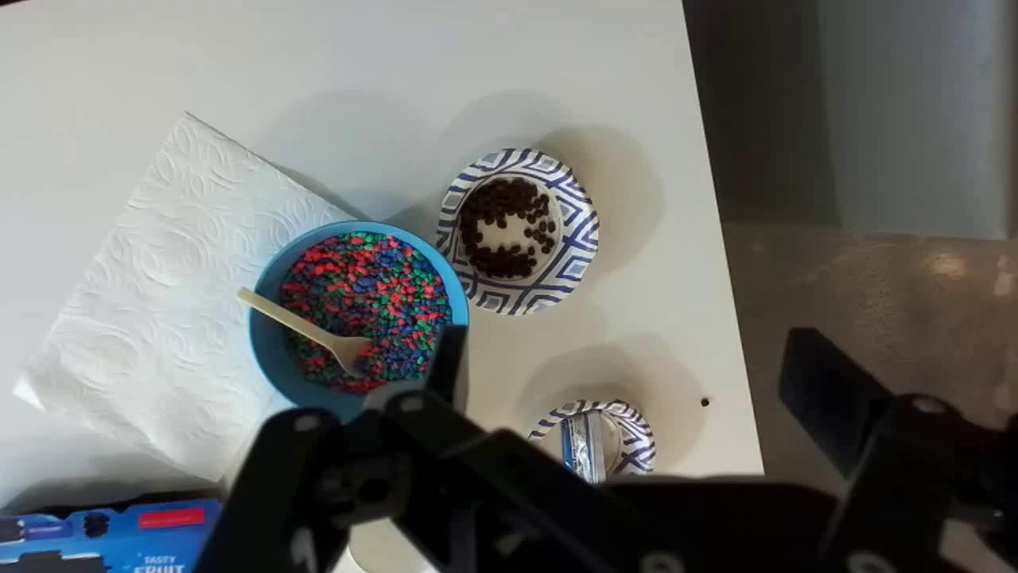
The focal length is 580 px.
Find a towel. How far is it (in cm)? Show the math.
Location: (160, 302)
Edges: (123, 443), (285, 175)
Apparent span = √((285 - 123)² + (443 - 175)²) = 313 px
Real span ≈ 28.2 cm
Distance from the camera = focal length · real span / apparent span = 580 · 28.2 / 313 = 52.3 cm
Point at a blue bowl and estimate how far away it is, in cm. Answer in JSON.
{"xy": [278, 364], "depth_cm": 48.4}
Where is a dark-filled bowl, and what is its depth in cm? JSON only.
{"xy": [575, 259], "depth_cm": 54.6}
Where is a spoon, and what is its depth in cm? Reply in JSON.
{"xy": [296, 322], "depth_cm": 47.0}
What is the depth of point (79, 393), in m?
0.504
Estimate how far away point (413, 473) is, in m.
0.113
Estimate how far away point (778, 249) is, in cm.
135.6
